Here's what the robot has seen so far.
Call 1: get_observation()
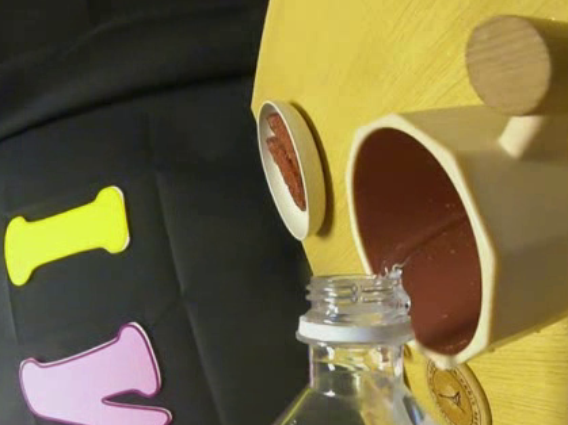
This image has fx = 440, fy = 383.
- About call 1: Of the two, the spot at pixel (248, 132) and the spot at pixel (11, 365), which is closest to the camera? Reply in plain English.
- Measured from the camera, the closer of the spot at pixel (248, 132) and the spot at pixel (11, 365) is the spot at pixel (11, 365).
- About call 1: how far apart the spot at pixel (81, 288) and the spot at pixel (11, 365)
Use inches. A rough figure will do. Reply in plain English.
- The spot at pixel (81, 288) and the spot at pixel (11, 365) are 9 inches apart.
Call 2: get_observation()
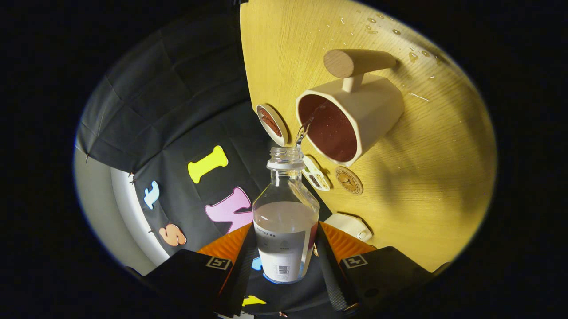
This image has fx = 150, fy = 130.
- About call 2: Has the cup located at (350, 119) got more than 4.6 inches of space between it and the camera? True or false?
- false
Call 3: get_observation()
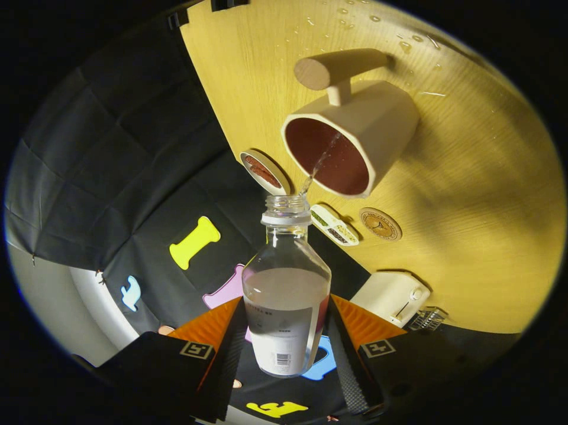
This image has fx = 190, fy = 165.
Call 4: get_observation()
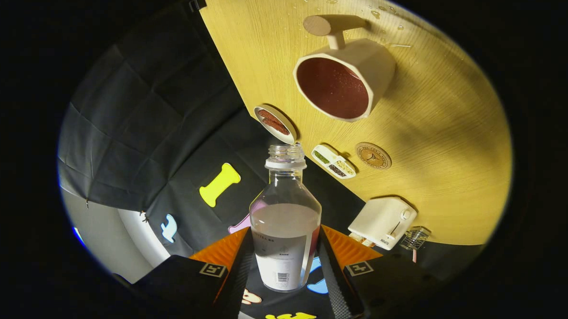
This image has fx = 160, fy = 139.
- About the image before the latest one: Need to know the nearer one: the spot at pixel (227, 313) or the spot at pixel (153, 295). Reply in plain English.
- Of the spot at pixel (227, 313) and the spot at pixel (153, 295), the shallower in depth is the spot at pixel (227, 313).
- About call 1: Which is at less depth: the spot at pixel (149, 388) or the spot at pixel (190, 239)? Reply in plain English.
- Of the spot at pixel (149, 388) and the spot at pixel (190, 239), the camera is closer to the spot at pixel (149, 388).
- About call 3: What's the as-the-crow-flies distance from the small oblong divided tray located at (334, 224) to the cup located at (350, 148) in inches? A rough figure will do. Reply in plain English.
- The actual distance between the small oblong divided tray located at (334, 224) and the cup located at (350, 148) is close to 13 inches.
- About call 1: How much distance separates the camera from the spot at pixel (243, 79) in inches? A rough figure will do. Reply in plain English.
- The distance from the camera to the spot at pixel (243, 79) comes out to 43 inches.
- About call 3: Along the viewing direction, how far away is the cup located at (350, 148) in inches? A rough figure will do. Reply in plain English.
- Along the camera's viewing axis, the cup located at (350, 148) is 7 inches out.
